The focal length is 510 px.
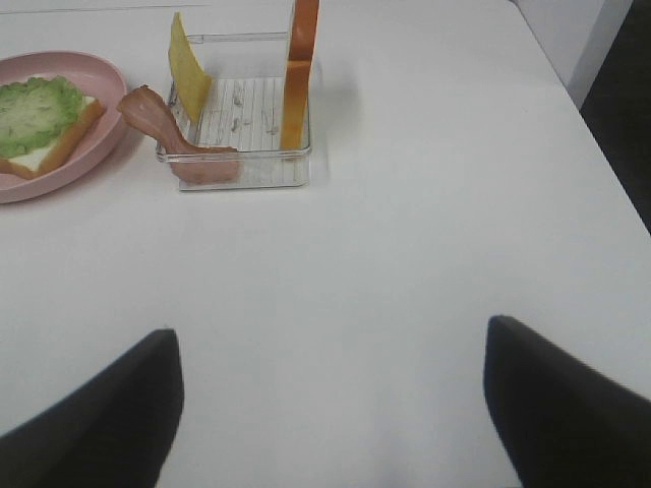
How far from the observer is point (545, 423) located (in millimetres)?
93

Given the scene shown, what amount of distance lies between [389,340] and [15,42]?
0.569 meters

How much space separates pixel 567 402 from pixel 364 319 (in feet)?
0.977

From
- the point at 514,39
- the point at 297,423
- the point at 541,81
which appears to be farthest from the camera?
the point at 514,39

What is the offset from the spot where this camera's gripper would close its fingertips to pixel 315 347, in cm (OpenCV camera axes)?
(-0.8, 5.6, 24.6)

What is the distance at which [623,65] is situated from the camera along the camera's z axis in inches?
65.79

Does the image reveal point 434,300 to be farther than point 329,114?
No

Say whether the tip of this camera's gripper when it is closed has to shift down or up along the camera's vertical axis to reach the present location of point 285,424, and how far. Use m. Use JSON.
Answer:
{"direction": "down", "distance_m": 0.098}

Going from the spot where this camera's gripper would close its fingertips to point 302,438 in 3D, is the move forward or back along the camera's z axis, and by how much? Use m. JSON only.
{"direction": "forward", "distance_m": 0.207}

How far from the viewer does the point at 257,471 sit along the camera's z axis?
0.315 m

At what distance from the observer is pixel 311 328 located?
37.6 centimetres

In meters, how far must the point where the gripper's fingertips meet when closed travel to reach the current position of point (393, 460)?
0.233

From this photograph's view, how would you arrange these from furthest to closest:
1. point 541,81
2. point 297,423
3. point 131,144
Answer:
point 541,81
point 131,144
point 297,423

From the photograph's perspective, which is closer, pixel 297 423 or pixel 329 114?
pixel 297 423

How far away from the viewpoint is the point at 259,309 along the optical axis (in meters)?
0.385

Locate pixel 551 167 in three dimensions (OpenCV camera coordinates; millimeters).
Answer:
(211, -55, 480)

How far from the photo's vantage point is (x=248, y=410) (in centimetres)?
33.9

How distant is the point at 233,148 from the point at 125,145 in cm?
11.3

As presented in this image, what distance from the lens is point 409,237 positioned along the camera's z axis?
0.428 metres

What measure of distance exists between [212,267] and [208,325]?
5.2 centimetres

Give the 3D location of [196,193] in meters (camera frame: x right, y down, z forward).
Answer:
(-0.117, -0.029, 0.460)

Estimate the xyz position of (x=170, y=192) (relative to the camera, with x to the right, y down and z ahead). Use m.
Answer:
(-0.141, -0.030, 0.462)

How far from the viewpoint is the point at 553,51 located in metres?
0.576

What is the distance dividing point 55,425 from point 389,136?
458mm

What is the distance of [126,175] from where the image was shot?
476mm

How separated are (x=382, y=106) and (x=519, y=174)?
0.511ft

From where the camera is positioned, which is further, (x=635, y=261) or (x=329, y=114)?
(x=329, y=114)
